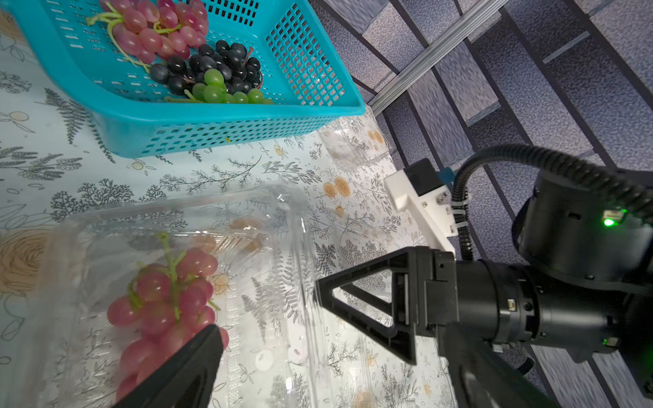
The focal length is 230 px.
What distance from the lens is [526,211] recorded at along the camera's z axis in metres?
0.173

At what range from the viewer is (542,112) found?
500 mm

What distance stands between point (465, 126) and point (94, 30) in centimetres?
69.9

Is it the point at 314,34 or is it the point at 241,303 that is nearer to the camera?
the point at 241,303

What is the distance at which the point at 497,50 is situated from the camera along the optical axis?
55.4 centimetres

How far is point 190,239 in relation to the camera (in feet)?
0.714

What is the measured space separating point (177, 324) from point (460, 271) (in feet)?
0.697

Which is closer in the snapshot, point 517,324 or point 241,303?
point 517,324

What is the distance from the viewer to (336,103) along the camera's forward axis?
0.388 m

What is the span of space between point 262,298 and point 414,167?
199mm

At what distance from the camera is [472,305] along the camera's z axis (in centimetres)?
16.7

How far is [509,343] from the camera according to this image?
166 mm

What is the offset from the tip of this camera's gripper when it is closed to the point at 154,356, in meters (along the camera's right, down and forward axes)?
(-0.115, 0.044, 0.054)

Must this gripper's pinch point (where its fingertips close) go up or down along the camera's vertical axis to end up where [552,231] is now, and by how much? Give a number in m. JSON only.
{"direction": "up", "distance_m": 0.033}

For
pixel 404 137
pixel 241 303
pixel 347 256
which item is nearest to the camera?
pixel 241 303

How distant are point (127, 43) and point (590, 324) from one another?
43.0cm

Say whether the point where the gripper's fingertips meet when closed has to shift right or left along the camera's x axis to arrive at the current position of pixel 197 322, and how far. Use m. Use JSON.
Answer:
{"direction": "left", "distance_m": 0.096}

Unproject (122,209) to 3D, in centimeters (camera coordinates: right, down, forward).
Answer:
(-17.2, 0.6, 19.1)

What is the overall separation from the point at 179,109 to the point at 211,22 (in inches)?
11.47

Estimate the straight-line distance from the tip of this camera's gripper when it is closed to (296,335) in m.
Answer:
0.183

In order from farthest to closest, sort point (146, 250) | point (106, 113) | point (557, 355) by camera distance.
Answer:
point (557, 355)
point (146, 250)
point (106, 113)

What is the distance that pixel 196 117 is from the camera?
152mm

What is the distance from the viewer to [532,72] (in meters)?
0.511

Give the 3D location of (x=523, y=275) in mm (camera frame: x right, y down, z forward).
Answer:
(148, 52, 176)

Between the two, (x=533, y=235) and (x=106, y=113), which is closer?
(x=106, y=113)

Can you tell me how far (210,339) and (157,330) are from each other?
10.6 cm

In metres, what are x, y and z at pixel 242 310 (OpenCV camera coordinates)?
(-0.085, 0.099, 0.224)
